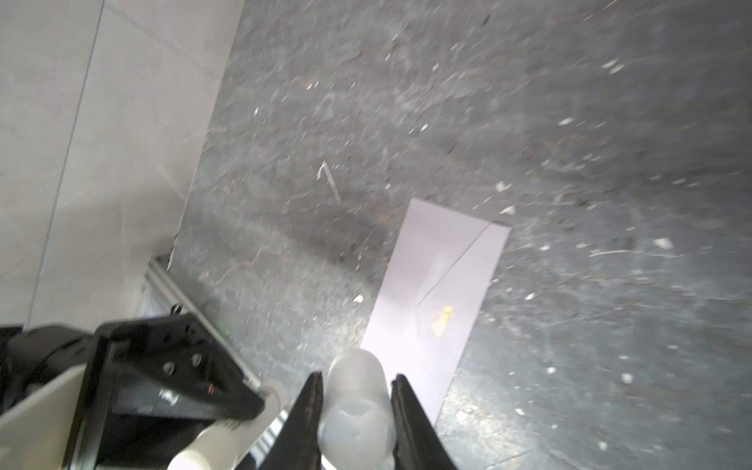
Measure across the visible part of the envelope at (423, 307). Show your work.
Physical size ~ 10.9 cm
Opposite edges: (379, 291), (472, 326)
Apparent size = sqrt((472 - 379)**2 + (326 - 291)**2) = 99 px
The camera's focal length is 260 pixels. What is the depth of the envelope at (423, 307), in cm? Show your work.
Depth = focal length * physical size / apparent size = 260 * 10.9 / 99 = 28.6 cm
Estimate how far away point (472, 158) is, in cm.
28.7
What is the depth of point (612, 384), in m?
0.22
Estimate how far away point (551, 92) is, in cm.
25.6
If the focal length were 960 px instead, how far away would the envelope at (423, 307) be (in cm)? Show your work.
Depth = focal length * physical size / apparent size = 960 * 10.9 / 99 = 105.7 cm
